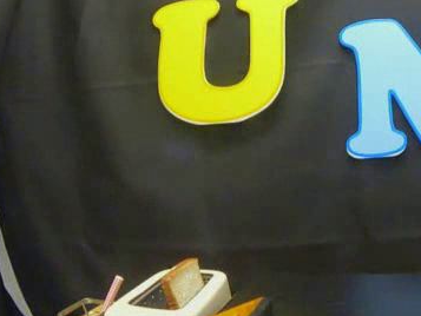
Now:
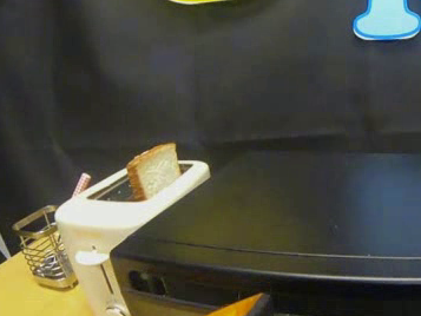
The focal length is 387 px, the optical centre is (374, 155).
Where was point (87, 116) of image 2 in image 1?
[112, 218]
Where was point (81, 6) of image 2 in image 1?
[99, 115]
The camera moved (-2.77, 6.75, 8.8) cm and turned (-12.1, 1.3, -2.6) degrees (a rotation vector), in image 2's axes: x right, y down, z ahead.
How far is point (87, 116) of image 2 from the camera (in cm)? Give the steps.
Match in image 1: (112, 218)
Lens distortion: too large to triangulate
Depth ≈ 56.2 cm
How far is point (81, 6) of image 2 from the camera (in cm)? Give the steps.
Match in image 1: (99, 115)
Lens distortion: too large to triangulate
Depth ≈ 52.2 cm
